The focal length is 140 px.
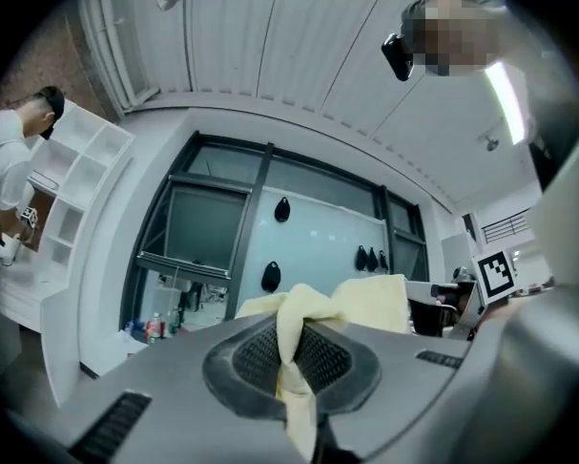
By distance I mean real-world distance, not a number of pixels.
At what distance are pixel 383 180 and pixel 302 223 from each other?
56.57 inches

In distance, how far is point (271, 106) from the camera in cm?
130.5

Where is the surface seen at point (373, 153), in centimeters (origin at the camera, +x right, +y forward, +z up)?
(105.3, 156.9, 99.9)

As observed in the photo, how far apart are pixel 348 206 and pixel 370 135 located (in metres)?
0.97

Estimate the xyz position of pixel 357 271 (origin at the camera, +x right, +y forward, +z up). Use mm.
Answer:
(723, 1429, -416)

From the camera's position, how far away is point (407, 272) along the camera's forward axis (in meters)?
1.73

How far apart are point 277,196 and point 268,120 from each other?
823 millimetres

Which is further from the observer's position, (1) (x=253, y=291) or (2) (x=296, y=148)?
(2) (x=296, y=148)

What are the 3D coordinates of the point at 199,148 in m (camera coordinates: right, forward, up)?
(-1.101, 1.493, 1.054)

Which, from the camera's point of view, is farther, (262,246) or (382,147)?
(382,147)

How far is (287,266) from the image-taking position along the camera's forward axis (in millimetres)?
1251

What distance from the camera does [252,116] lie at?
1280 mm

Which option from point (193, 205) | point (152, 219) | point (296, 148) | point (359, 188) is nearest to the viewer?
point (152, 219)

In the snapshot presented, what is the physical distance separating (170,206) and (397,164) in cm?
280.6

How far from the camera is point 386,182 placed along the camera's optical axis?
183.7 cm

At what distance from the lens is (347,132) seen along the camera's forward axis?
4.906ft

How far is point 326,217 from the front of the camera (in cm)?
153.1

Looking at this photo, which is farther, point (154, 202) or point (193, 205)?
point (193, 205)

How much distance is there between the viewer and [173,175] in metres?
1.12

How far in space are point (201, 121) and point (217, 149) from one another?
1.259 feet

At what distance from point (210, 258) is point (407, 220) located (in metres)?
2.94

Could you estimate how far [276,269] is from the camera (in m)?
1.17

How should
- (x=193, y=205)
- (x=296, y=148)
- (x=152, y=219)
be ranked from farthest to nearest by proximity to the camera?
1. (x=296, y=148)
2. (x=193, y=205)
3. (x=152, y=219)
